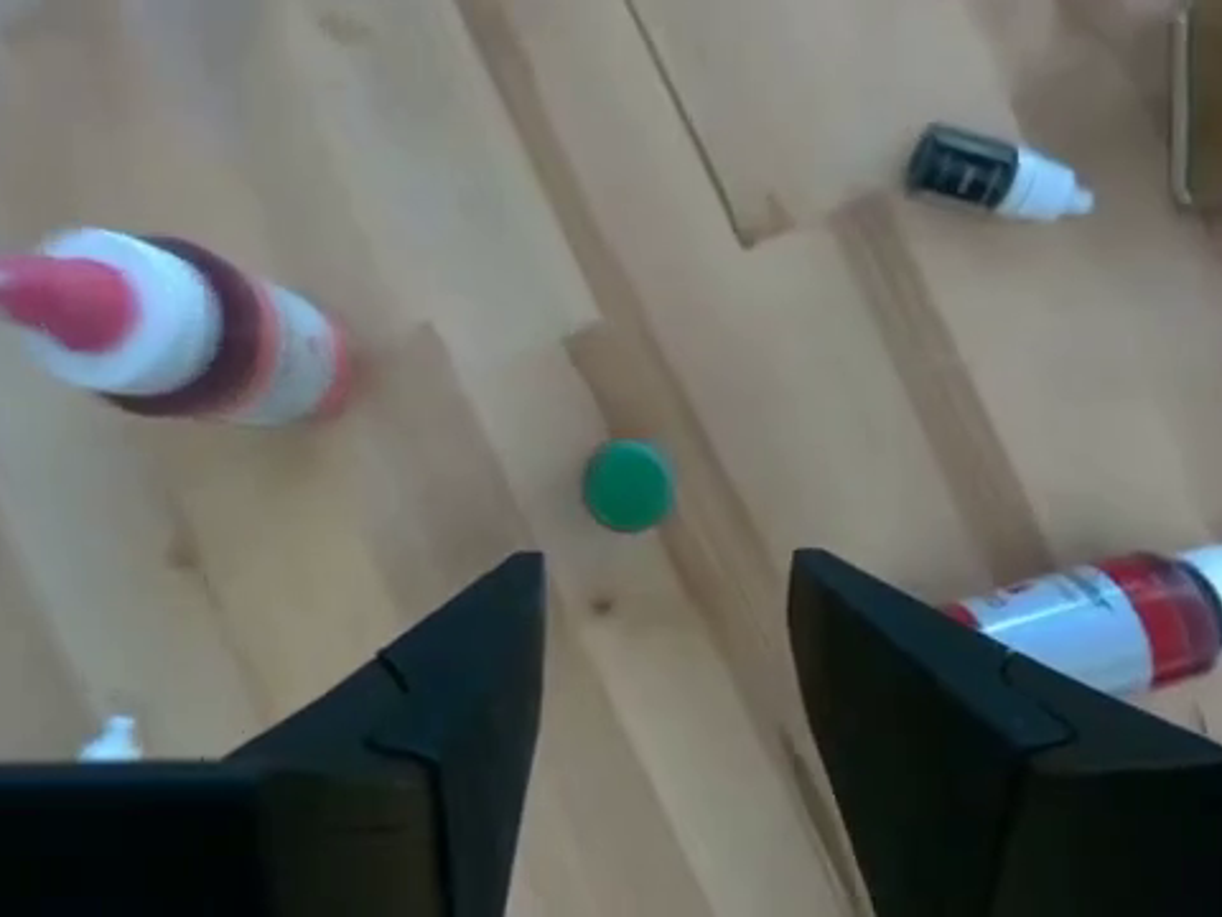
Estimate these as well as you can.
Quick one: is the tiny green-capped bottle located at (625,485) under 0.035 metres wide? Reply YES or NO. YES.
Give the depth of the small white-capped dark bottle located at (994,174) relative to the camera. Roughly 8.6 inches.
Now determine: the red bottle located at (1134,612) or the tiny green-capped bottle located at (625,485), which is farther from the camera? The red bottle.
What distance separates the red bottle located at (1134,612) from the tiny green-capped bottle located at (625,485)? Roughly 5.3 inches.
